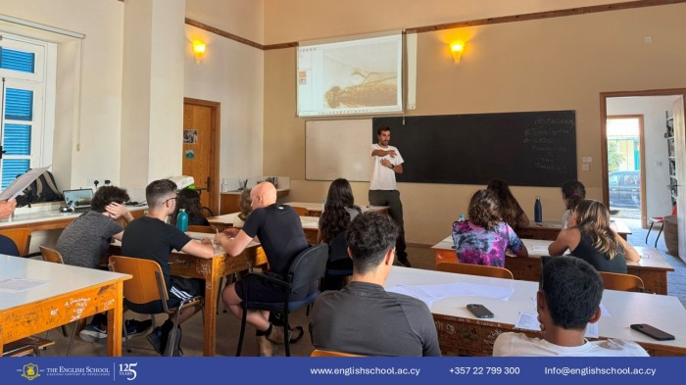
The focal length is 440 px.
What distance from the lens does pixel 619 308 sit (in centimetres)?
180

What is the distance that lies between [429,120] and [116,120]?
4.26 meters

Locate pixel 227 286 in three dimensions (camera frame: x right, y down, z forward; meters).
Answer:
(-0.77, 0.63, 2.93)

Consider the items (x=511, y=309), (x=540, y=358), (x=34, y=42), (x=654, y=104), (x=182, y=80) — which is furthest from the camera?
(x=654, y=104)

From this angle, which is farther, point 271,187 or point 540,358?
point 271,187

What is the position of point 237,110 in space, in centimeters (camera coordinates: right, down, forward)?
(-175, -137, 728)

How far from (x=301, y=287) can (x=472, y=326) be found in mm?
1282

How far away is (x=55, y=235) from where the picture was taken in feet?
14.5

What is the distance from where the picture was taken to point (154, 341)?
271 cm

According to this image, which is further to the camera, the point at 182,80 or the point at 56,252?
the point at 182,80

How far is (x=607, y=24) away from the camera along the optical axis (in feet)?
18.5

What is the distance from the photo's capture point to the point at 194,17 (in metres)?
6.39

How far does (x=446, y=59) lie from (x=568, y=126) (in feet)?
6.38

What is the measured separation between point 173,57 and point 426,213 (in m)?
4.12

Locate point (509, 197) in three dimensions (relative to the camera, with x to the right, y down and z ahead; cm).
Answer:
(148, 4, 392)

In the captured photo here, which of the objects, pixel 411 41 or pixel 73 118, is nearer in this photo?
pixel 73 118

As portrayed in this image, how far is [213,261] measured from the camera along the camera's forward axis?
2.70m

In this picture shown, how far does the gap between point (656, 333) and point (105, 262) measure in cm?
329

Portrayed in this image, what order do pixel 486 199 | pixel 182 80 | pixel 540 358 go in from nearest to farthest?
1. pixel 540 358
2. pixel 486 199
3. pixel 182 80

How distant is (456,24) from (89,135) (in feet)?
16.7

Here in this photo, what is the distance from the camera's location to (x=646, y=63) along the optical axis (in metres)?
5.48

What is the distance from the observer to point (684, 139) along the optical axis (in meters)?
5.49

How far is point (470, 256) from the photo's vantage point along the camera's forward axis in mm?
2693
